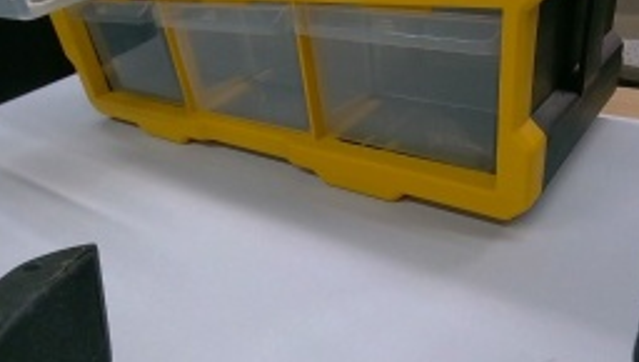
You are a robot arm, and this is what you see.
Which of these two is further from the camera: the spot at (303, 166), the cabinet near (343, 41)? The spot at (303, 166)
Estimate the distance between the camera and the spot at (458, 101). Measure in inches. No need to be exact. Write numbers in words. Eleven inches
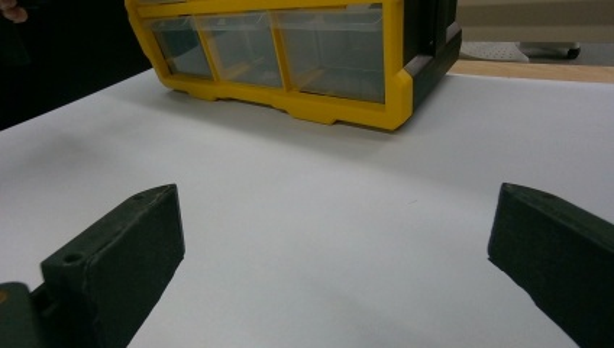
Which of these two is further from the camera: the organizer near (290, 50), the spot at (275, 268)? The organizer near (290, 50)
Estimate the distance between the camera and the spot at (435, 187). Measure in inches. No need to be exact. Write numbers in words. Nine inches
